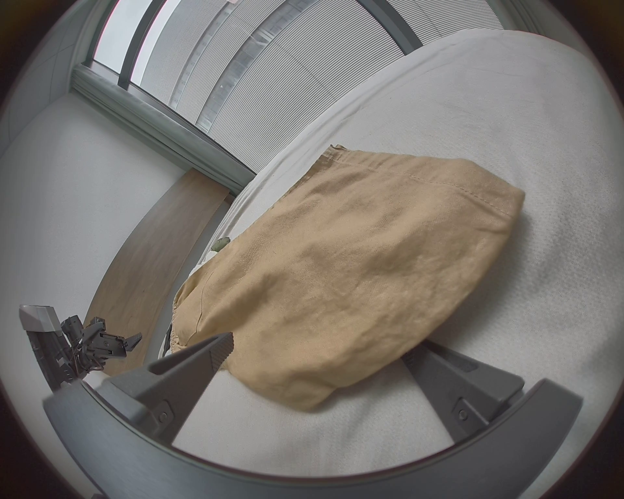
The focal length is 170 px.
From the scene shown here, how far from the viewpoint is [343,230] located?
10.5 cm

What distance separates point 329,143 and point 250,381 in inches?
13.86

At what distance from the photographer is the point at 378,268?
2.81 inches

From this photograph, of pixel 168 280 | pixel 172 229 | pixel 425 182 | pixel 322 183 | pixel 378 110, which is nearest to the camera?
pixel 425 182

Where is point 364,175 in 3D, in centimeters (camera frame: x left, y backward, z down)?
(-4.7, -13.9, -6.7)

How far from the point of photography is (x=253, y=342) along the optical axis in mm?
112

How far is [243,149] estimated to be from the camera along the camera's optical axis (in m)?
1.12

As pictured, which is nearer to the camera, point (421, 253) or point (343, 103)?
point (421, 253)

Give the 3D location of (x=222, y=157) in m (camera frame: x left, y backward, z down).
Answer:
(0.663, -1.073, -0.696)

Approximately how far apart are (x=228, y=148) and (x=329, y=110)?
908mm

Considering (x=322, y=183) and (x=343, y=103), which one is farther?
(x=343, y=103)

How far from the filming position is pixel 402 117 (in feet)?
0.49

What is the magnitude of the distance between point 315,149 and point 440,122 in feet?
0.87

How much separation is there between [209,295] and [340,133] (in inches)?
13.33

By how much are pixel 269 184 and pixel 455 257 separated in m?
0.50

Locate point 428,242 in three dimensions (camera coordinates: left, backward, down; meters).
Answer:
(-0.049, -0.062, -0.003)

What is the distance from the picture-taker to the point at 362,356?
6.1 centimetres

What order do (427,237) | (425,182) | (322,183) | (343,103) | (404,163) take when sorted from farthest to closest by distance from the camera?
1. (343,103)
2. (322,183)
3. (404,163)
4. (425,182)
5. (427,237)

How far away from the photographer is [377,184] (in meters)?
0.12

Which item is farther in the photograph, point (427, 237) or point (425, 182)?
point (425, 182)

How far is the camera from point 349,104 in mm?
380

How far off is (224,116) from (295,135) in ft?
1.84

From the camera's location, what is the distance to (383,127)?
0.549ft
